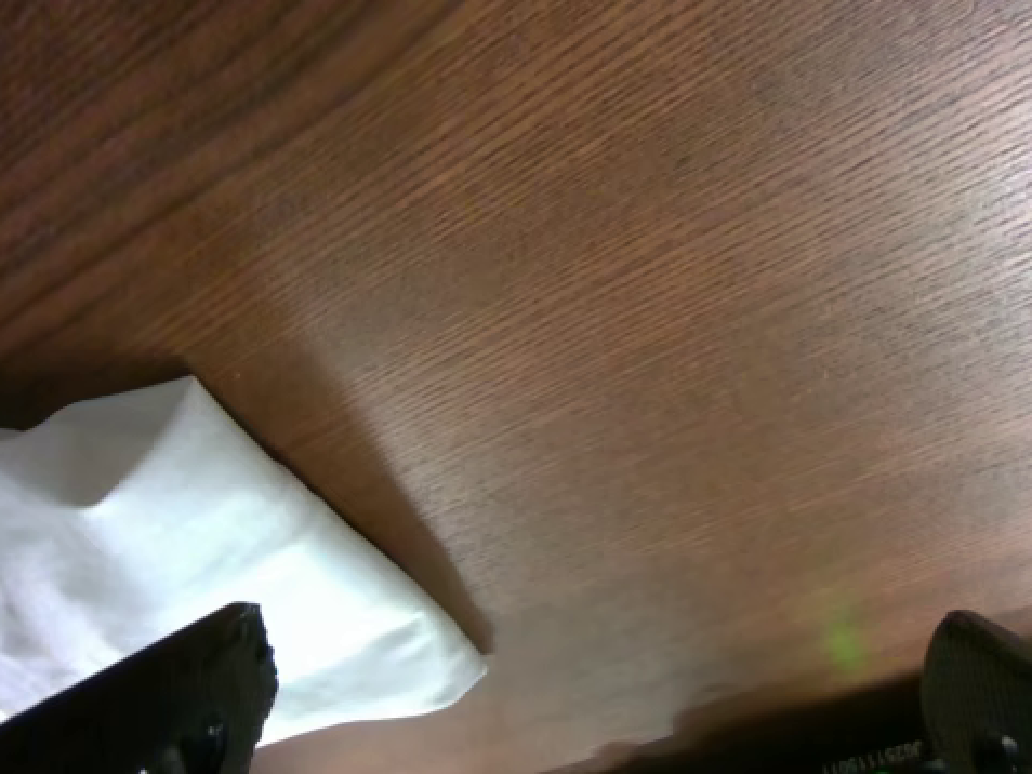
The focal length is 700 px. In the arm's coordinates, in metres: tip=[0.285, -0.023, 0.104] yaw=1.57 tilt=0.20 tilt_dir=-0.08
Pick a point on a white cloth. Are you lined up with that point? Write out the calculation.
White cloth: pixel (115, 519)
Where the gripper would land: (606, 266)
Gap right in the picture ≈ -0.159 m
Gap up in the picture ≈ -0.084 m
Picture right, in the arm's axes = (cos(yaw), sin(yaw)) = (cos(1.57), sin(1.57)) = (0.001, 1.000)
Picture up, in the arm's axes = (-sin(yaw), cos(yaw)) = (-1.000, 0.001)
Move = gap right × picture right + gap up × picture up = -0.159 × (0.001, 1.000) + (-0.084) × (-1.000, 0.001) = (0.084, -0.159) m
New position = tip + move = (0.285, -0.023) + (0.084, -0.159) = (0.369, -0.182) m
Length of the move = √(0.084² + (-0.159)²) = 0.180 m
Lined up (within 0.02 m)? 0.180 ≥ 0.02, so no
